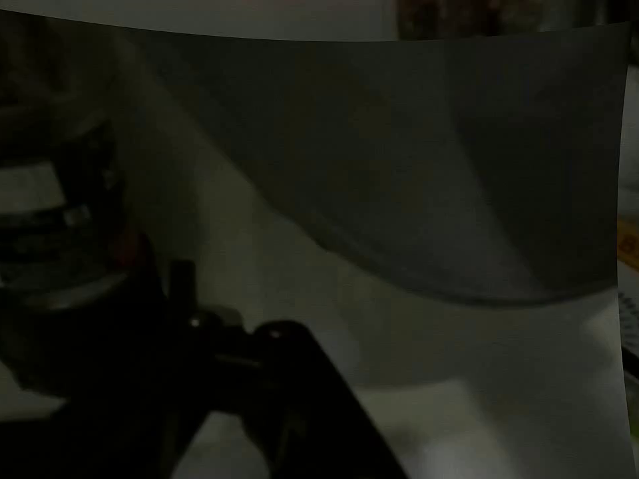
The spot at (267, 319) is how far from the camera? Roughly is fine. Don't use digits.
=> Eighteen centimetres
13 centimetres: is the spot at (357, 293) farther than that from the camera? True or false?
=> True
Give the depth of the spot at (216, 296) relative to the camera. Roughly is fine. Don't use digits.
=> Seventeen centimetres
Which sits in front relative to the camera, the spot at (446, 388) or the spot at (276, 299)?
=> The spot at (276, 299)
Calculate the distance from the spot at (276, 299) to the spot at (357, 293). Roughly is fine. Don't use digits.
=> Three centimetres
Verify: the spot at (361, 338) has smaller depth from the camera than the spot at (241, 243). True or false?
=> False
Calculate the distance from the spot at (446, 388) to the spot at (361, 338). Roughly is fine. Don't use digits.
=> Five centimetres
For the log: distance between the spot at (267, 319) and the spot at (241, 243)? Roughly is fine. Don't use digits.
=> Three centimetres
